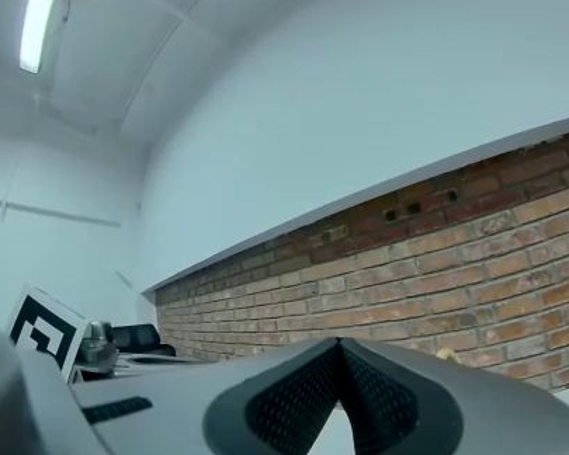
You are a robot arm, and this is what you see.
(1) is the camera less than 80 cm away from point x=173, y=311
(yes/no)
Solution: no
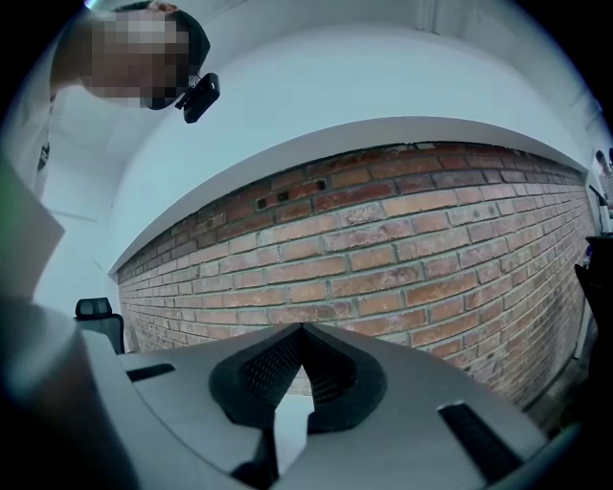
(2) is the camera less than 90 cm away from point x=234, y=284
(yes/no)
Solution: yes
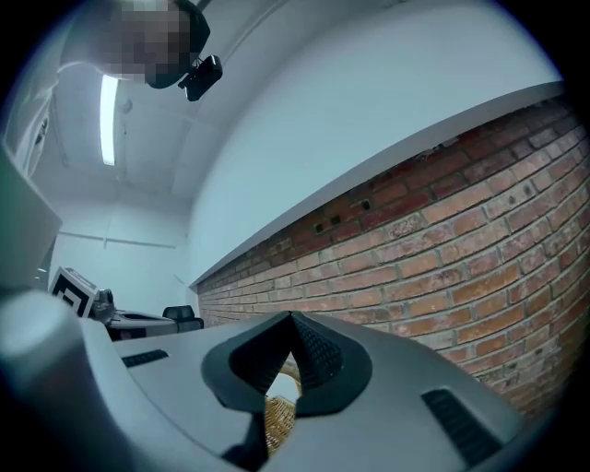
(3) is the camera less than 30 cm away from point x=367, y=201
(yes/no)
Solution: no
